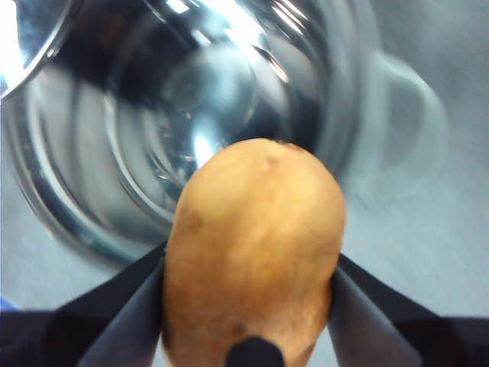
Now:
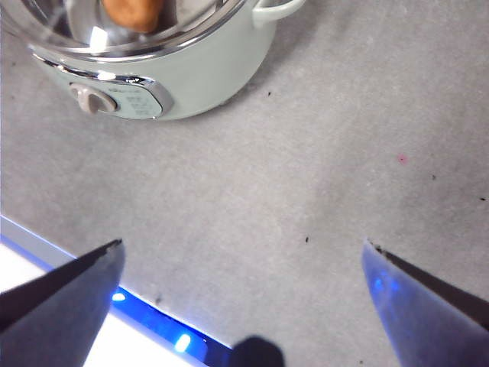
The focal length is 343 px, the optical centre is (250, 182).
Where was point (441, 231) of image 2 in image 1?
out of view
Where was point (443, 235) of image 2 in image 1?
out of view
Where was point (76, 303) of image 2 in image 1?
on the gripper
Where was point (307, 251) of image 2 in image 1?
out of view
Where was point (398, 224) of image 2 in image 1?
out of view
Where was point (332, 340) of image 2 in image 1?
on the gripper
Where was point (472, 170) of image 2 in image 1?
out of view
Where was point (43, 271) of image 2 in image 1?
out of view
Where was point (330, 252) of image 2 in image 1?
out of view
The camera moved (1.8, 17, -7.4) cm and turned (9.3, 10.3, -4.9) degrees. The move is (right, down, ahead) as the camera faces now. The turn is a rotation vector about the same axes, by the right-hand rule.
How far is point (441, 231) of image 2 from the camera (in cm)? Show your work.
In image 1: out of view, so can't triangulate
Depth ≈ 35.9 cm
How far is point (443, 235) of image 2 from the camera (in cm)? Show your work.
In image 1: out of view, so can't triangulate
Depth ≈ 35.8 cm
